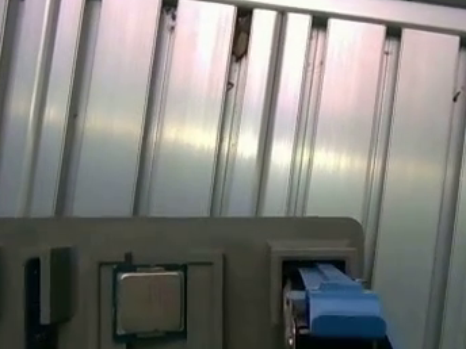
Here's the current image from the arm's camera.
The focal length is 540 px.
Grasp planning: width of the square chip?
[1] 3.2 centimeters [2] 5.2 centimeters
[1] 3.2 centimeters
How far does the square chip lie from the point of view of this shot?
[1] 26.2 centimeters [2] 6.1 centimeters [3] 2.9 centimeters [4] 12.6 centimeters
[1] 26.2 centimeters
